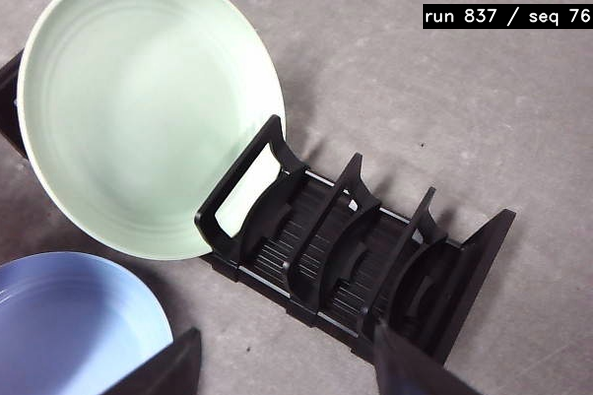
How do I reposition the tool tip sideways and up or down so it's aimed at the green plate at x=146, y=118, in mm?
left 102 millimeters / up 34 millimeters
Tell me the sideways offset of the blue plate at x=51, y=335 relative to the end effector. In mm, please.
left 179 millimeters
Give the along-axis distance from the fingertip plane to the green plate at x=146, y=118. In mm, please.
around 230 millimeters
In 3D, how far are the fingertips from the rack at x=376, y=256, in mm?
around 245 millimeters
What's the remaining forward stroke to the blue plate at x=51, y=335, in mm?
around 185 millimeters
